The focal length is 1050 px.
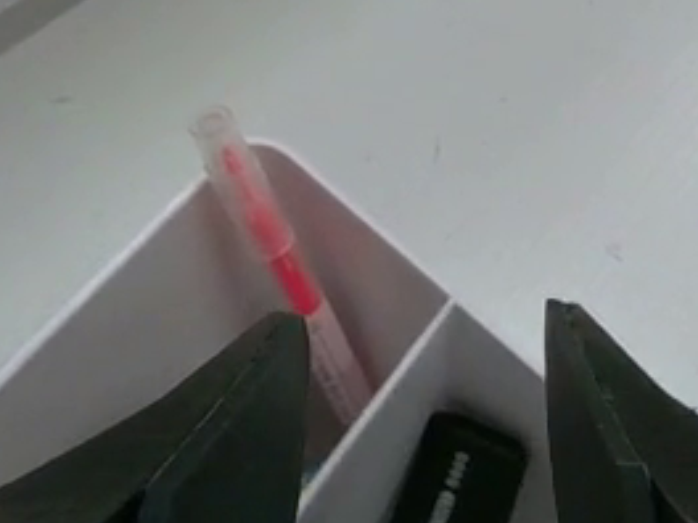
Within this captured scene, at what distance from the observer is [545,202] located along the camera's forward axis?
14.23 inches

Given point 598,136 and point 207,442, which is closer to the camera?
point 207,442

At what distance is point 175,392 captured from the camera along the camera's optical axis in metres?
0.11

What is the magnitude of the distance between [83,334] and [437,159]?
206 mm

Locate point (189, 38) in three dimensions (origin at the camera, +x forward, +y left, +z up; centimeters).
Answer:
(41.4, 6.2, 8.8)

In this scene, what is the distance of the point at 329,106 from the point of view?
39.0 cm

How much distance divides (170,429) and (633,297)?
0.855ft

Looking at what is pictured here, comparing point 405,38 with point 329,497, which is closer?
point 329,497

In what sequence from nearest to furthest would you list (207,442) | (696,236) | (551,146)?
(207,442), (696,236), (551,146)

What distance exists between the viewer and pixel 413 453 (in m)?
0.22

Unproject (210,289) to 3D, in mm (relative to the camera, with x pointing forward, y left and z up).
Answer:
(208, 26, -5)

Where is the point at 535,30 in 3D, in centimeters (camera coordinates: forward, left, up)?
(41.0, -7.5, 9.3)

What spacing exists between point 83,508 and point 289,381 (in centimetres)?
4.9

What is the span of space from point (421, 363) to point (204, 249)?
47 millimetres

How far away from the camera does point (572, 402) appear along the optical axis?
0.357 ft

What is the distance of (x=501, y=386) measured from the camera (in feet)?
0.70

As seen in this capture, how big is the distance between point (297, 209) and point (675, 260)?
0.18 m

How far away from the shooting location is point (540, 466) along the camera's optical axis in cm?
22.1

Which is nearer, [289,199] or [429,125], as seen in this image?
[289,199]

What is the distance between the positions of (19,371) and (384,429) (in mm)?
67

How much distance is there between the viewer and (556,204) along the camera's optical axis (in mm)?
361

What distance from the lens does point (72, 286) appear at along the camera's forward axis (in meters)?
0.35

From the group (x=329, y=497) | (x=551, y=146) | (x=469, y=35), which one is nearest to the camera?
(x=329, y=497)
